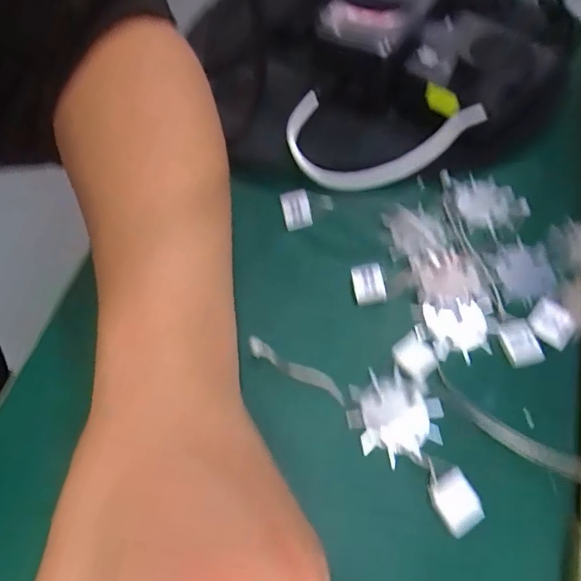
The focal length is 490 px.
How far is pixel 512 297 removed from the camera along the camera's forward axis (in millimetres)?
249

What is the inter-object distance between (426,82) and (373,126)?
0.047 meters

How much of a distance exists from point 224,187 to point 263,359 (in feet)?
0.295

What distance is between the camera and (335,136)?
0.349m

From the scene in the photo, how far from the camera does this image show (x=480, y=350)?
9.36 inches

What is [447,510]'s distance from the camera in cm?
19.8

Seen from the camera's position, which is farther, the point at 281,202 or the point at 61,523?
the point at 281,202

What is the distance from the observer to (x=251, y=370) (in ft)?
0.755

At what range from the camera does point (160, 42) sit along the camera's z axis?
0.263 m

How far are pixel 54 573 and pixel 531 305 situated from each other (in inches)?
9.01

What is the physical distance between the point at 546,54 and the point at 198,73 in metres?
0.228

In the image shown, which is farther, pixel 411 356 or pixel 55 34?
pixel 55 34

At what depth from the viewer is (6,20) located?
0.254 meters

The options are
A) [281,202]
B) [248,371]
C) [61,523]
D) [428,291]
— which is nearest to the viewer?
[61,523]

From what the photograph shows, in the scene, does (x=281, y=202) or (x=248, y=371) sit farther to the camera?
(x=281, y=202)

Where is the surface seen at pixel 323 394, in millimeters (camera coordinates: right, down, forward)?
(15, 48, 226)

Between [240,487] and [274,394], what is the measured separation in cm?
8.1

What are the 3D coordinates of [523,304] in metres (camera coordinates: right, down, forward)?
(0.117, 0.007, 0.246)

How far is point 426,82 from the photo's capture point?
1.019 ft

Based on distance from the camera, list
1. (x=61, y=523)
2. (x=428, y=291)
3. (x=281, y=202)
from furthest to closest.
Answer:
(x=281, y=202) → (x=428, y=291) → (x=61, y=523)

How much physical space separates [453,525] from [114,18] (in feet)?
0.956

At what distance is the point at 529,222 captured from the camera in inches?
10.92

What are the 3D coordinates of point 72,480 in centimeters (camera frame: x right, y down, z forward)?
(-6.7, 5.8, 14.9)
